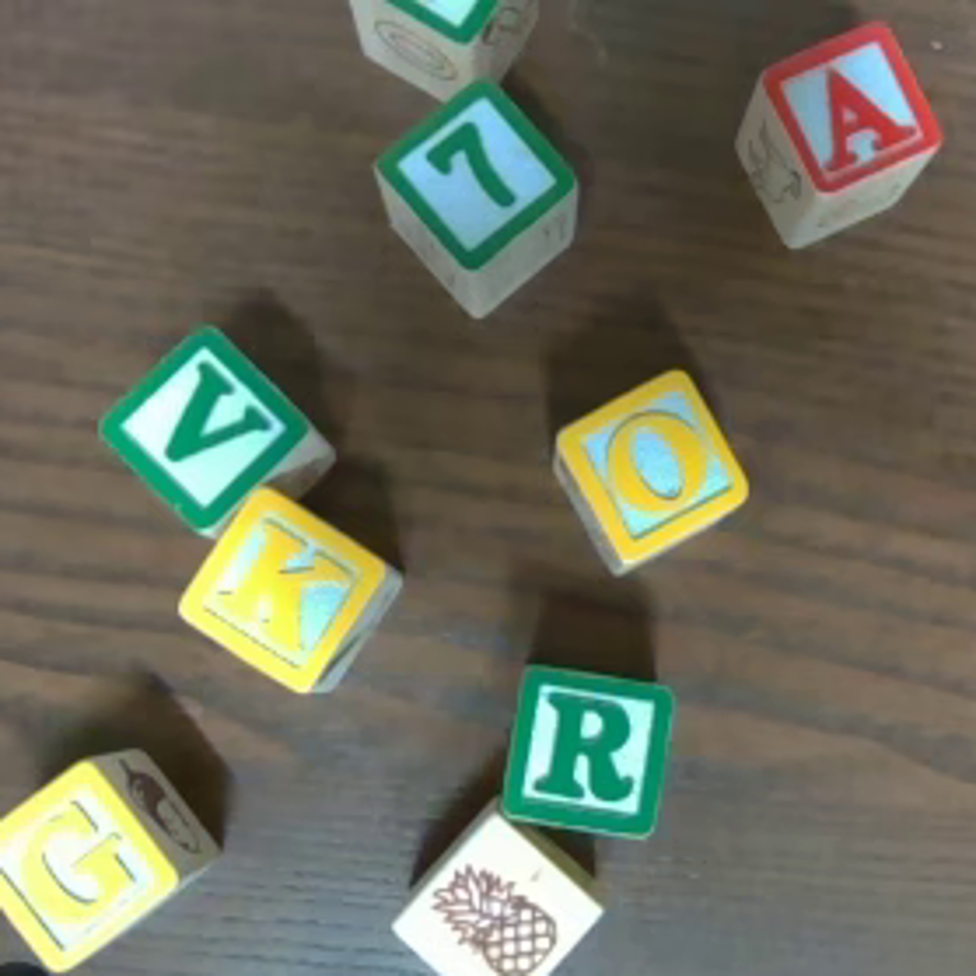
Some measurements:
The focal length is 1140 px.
Operator: Which way, right or left in the camera's view, would the pineapple block at <505, 907> move if kicked on the side turned toward the wooden block at <85, 858>?
Robot: Right.
Operator: Would pushing the pineapple block at <505, 907> to the left, as seen from the camera, move it toward the yellow-edged block at <288, 596>?
Robot: Yes.
Operator: If someone behind the camera can't find the wooden block at <85, 858>, should I say check to the right or left of the yellow-edged block at <288, 596>?
Robot: Left.
